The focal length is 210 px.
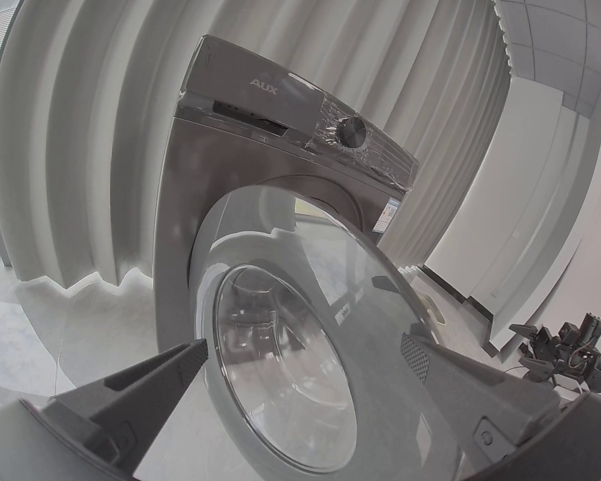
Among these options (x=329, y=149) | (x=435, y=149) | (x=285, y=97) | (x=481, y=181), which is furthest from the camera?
(x=481, y=181)

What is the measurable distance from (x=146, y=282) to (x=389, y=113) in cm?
136.5

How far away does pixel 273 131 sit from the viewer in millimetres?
300

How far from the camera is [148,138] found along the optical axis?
51.7 cm

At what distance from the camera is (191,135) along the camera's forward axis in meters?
0.251

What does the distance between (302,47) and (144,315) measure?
118.4 centimetres

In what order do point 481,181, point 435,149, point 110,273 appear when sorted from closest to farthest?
point 110,273
point 435,149
point 481,181

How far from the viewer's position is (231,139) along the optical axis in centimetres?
28.0

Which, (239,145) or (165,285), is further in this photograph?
(165,285)

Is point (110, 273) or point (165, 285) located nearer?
point (165, 285)

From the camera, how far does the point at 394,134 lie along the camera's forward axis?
1.000m

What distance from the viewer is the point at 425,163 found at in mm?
1248

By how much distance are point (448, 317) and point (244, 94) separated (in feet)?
7.900

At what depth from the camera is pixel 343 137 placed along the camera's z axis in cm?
35.1

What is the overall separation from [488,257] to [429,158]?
1578 millimetres

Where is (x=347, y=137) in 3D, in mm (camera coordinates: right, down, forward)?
(87, -191, 351)

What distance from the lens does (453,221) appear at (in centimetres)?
213.3

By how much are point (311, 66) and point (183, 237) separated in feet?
2.497

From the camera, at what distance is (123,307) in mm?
627

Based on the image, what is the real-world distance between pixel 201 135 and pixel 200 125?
0.014 metres

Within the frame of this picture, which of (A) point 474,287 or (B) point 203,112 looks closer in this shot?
(B) point 203,112

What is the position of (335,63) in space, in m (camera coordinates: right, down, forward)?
(0.140, -0.703, 0.652)

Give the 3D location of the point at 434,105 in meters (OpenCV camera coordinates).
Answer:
(0.814, -0.817, 0.971)
